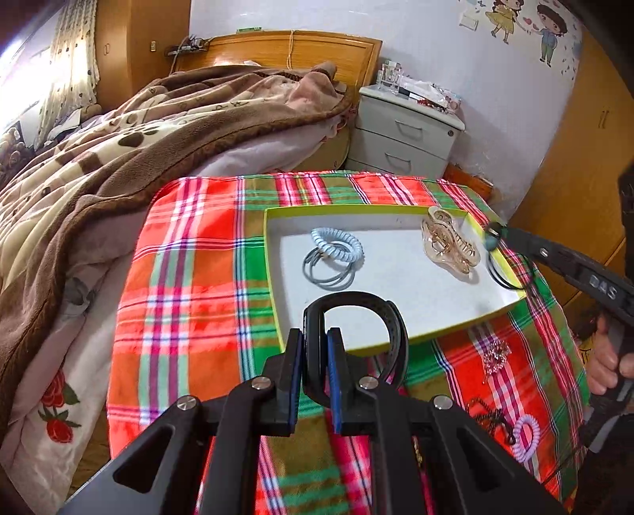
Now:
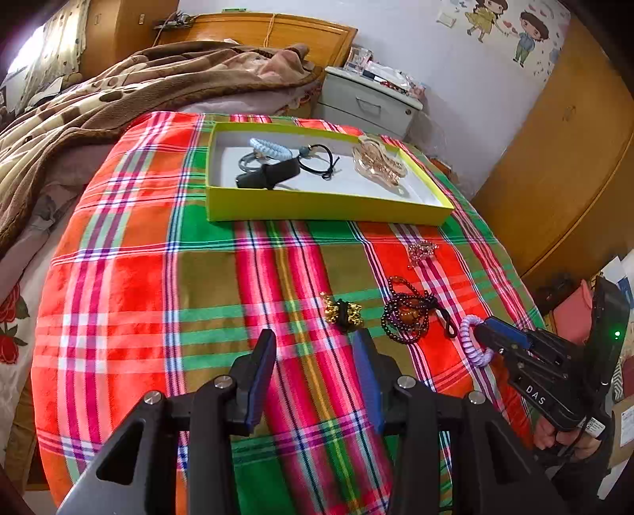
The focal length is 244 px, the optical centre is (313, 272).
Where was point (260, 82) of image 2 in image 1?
[295, 115]
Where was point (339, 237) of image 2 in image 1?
[423, 367]
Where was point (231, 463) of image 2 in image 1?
on the gripper
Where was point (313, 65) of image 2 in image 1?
[345, 86]
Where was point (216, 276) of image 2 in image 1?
[309, 443]
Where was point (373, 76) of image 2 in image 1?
[408, 93]
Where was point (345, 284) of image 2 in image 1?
hidden
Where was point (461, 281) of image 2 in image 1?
[524, 375]
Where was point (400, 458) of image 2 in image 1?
on the gripper
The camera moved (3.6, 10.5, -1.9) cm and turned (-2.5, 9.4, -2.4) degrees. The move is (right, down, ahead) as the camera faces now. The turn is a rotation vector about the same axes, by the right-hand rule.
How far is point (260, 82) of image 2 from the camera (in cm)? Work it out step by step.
In image 1: (295, 115)
Lens distortion: too large to triangulate
Estimated depth: about 51.8 cm
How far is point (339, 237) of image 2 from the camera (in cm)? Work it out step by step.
In image 1: (423, 367)
Lens distortion: too large to triangulate
Estimated depth: about 21.4 cm
